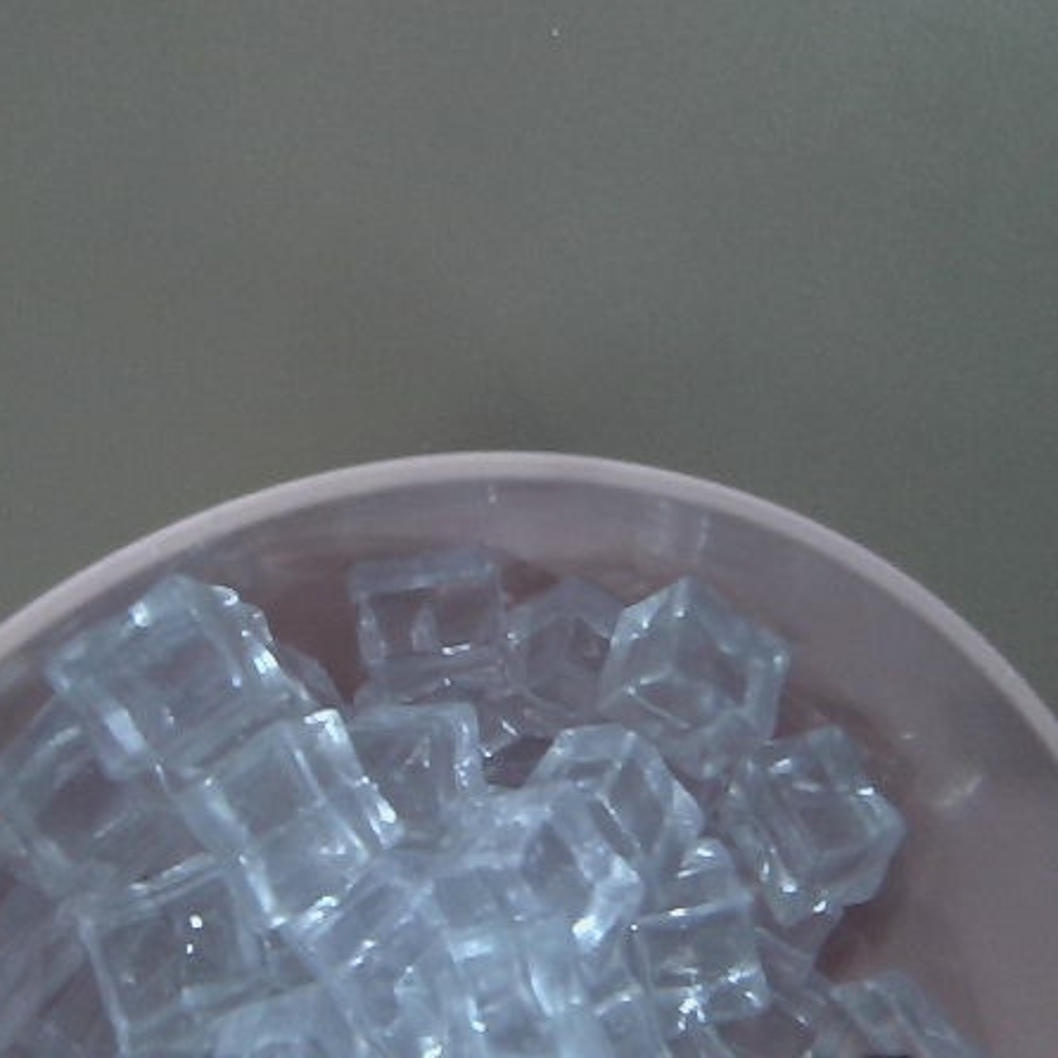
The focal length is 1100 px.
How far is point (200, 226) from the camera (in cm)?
23.0
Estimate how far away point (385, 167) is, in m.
0.24
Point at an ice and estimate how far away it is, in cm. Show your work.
Pixel: (693, 677)
Edge pixels: (617, 624), (769, 730)
Size in the image = sqrt((769 - 617)^2 + (730 - 624)^2) = 185 px
Physical size ≈ 3.2 cm
Distance = focal length * physical size / size in the image = 1100 * 3.2 / 185 = 19.0 cm
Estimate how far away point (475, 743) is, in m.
0.19
